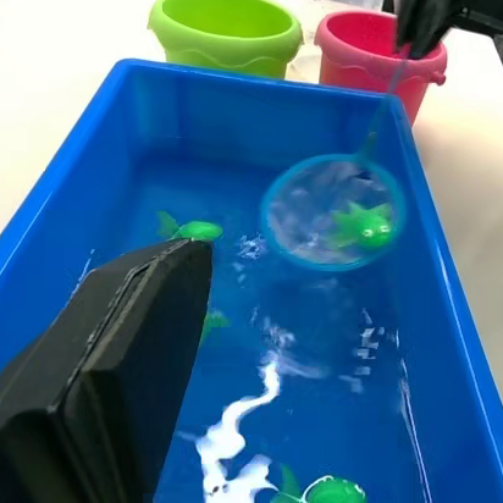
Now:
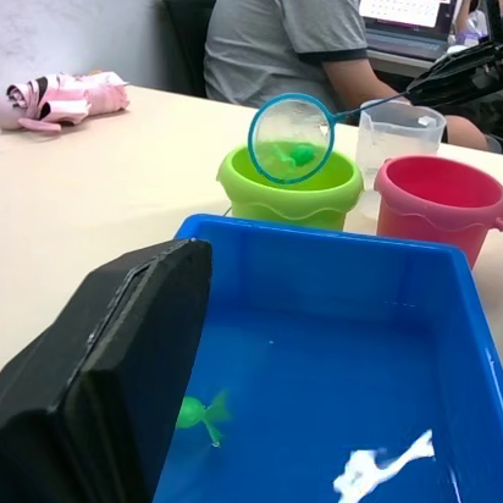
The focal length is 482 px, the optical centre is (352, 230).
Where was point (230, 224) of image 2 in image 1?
[164, 69]
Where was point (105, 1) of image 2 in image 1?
out of view
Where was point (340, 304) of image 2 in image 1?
[282, 155]
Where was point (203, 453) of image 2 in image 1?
hidden
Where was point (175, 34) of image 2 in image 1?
out of view
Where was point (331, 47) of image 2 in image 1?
out of view
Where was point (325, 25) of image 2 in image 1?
out of view
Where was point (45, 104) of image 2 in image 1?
out of view
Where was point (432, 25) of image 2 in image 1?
out of view
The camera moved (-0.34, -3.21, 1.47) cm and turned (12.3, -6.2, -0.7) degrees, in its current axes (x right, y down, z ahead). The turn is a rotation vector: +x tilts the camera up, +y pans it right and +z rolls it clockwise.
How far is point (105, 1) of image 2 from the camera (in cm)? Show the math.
Same point in image 1: out of view, so can't triangulate
Depth ≈ 80.5 cm
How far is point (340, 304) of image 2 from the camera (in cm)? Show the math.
Same point in image 1: (282, 155)
Lens distortion: small
With the camera's turn undone = (282, 155) rotated by (-12.3, 6.2, 0.7) degrees = (336, 259)
Shift in y = 259 - 304 = -45 px
Pixels from centre = 259 - 230 = 29 px
Depth = (focal length · move down - pixels from centre · move ahead) / shift = (482 · (-3.21) - 29 · 1.47) / (-45) = (-1547.22 - 42.63) / (-45) = -1589.85 / (-45) = 35.3 cm
